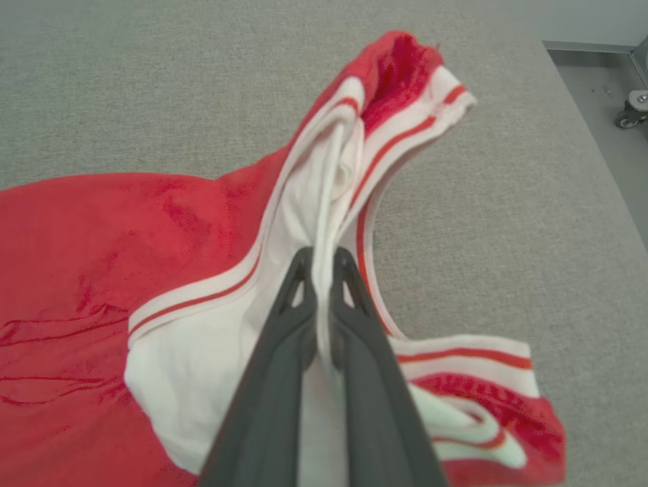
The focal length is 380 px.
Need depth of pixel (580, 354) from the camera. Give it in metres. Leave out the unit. 0.202
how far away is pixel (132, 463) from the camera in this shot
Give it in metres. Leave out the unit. 0.159
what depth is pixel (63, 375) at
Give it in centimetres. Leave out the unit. 16.9
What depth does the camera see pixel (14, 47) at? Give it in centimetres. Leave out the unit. 25.2
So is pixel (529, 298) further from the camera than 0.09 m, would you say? Yep
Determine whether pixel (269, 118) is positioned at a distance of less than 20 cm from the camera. Nope
